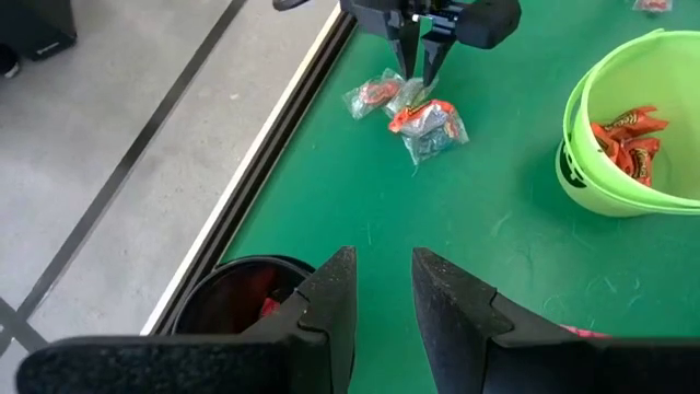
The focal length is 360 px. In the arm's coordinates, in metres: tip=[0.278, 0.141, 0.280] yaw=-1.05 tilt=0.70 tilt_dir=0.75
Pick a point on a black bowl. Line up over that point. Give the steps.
Black bowl: pixel (236, 290)
Where the gripper would land: (414, 305)
Error right in the picture ≈ -0.169 m
Error up in the picture ≈ 0.013 m
Picture right, in the arm's axes = (cos(yaw), sin(yaw)) = (cos(-1.05), sin(-1.05)) = (0.498, -0.867)
Picture up, in the arm's axes = (-sin(yaw), cos(yaw)) = (0.867, 0.498)
Move = error right × picture right + error up × picture up = -0.169 × (0.498, -0.867) + 0.013 × (0.867, 0.498) = (-0.073, 0.153) m
New position = tip + move = (0.278, 0.141) + (-0.073, 0.153) = (0.205, 0.294) m
Length of the move = √((-0.073)² + 0.153²) = 0.170 m
Already lined up (within 0.02 m)? 0.170 ≥ 0.02, so no
